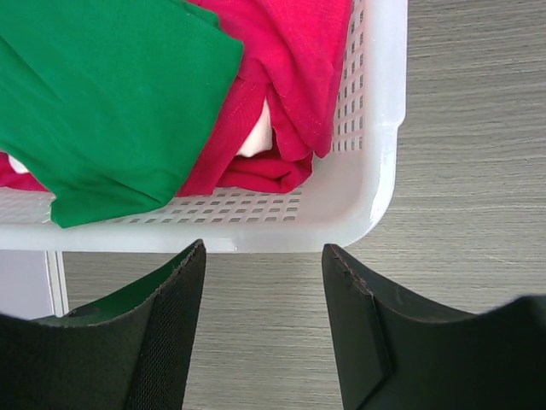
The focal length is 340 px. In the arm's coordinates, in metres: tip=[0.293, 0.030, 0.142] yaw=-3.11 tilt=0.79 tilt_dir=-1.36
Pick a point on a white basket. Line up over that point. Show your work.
White basket: at (344, 200)
Spot straight below the gripper: (274, 237)
Gap right in the picture ≈ 0.036 m
Gap up in the picture ≈ 0.020 m
Picture right, in the arm's axes = (cos(yaw), sin(yaw)) = (cos(-3.11), sin(-3.11)) = (-1.000, -0.032)
Picture up, in the arm's axes = (-sin(yaw), cos(yaw)) = (0.032, -1.000)
Move = gap right × picture right + gap up × picture up = 0.036 × (-1.000, -0.032) + 0.020 × (0.032, -1.000) = (-0.035, -0.021) m
New position = tip + move = (0.293, 0.030) + (-0.035, -0.021) = (0.258, 0.009) m
Distance to move = √((-0.035)² + (-0.021)²) = 0.041 m
Lined up before moving (within 0.02 m)? 0.041 ≥ 0.02, so no
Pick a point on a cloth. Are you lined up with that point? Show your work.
Cloth: at (114, 85)
Spot straight below the gripper: (274, 237)
Gap right in the picture ≈ -0.085 m
Gap up in the picture ≈ 0.079 m
Picture right, in the arm's axes = (cos(yaw), sin(yaw)) = (cos(-3.11), sin(-3.11)) = (-1.000, -0.032)
Picture up, in the arm's axes = (-sin(yaw), cos(yaw)) = (0.032, -1.000)
Move = gap right × picture right + gap up × picture up = -0.085 × (-1.000, -0.032) + 0.079 × (0.032, -1.000) = (0.088, -0.076) m
New position = tip + move = (0.293, 0.030) + (0.088, -0.076) = (0.381, -0.046) m
Distance to move = √(0.088² + (-0.076)²) = 0.116 m
Lined up (within 0.02 m)? 0.116 ≥ 0.02, so no
